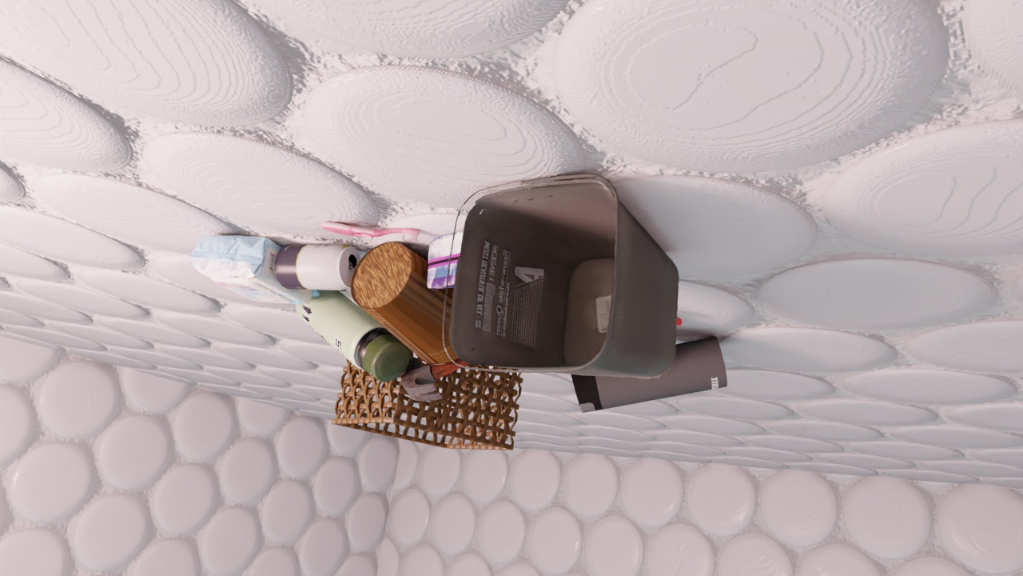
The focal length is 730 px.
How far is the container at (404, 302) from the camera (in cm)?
103.0
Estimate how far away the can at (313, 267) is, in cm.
103.1
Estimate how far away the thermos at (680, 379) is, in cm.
119.3
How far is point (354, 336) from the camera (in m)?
1.110
